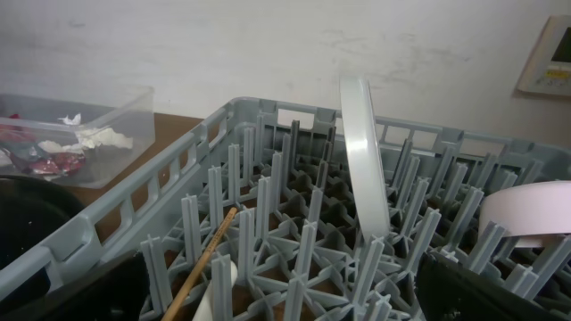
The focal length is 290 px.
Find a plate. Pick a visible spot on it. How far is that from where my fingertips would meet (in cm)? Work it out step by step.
Where the fingertips would meet: pixel (282, 265), depth: about 9.5 cm
Plate: pixel (364, 160), depth: about 22.5 cm
Ahead = object depth - fingertip depth = 22.5 - 9.5 = 13.0 cm
Right of the fingertips: about 6.3 cm
Down from the fingertips: about -3.4 cm
Distance = sqrt(ahead^2 + right^2 + down^2) = sqrt(13.0^2 + 6.3^2 + (-3.4)^2) = 14.8 cm
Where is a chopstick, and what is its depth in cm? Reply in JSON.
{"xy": [201, 262], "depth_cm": 27.3}
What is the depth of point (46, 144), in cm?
35.2
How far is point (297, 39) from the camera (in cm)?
55.9
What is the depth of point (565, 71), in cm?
52.6
